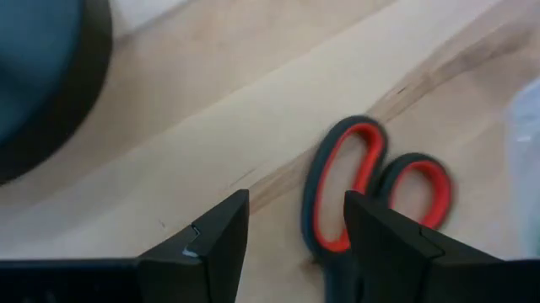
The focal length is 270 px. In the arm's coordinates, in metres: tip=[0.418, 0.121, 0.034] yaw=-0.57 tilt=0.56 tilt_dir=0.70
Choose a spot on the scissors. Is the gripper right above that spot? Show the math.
Scissors: at (377, 181)
Where the gripper would land: (284, 202)
Gap right in the picture: about 0.045 m
Gap up in the picture: about 0.010 m
Picture right, in the arm's axes = (cos(yaw), sin(yaw)) = (cos(-0.57), sin(-0.57)) = (0.842, -0.540)
Picture up, in the arm's axes = (-sin(yaw), cos(yaw)) = (0.540, 0.842)
Move = gap right * picture right + gap up * picture up = 0.045 * (0.842, -0.540) + 0.010 * (0.540, 0.842) = (0.043, -0.016) m
New position = tip + move = (0.418, 0.121) + (0.043, -0.016) = (0.461, 0.105) m
Length of the move = sqrt(0.043^2 + (-0.016)^2) = 0.046 m
Lined up (within 0.02 m)? 0.046 >= 0.02, so no
